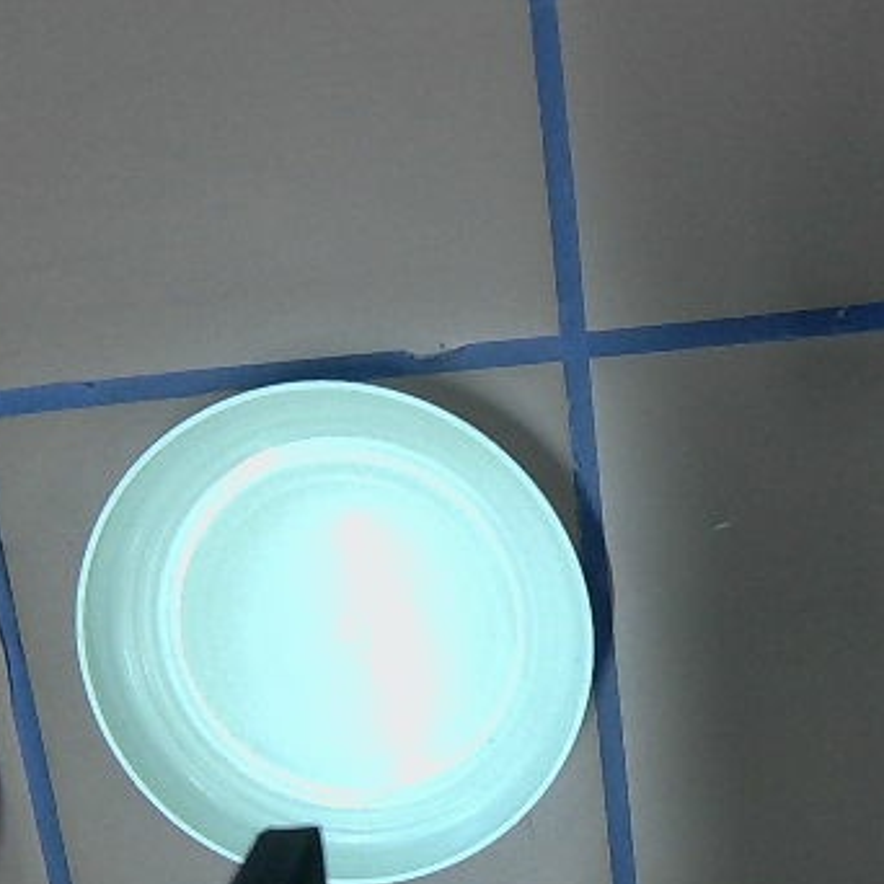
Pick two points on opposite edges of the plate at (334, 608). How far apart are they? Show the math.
True span ~ 19.4 cm
Edges: (84, 568), (589, 692)
Span in pixels = sqrt((589 - 84)**2 + (692 - 568)**2) = 520 px
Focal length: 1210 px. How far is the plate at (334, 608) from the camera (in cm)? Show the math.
Distance = focal length * true span / span in pixels = 1210 * 19.4 / 520 = 45.1 cm
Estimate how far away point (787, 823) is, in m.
0.489
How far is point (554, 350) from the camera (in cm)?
44.9
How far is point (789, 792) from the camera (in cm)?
48.6
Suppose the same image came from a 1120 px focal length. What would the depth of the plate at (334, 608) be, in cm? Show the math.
Distance = focal length * true span / span in pixels = 1120 * 19.4 / 520 = 41.8 cm
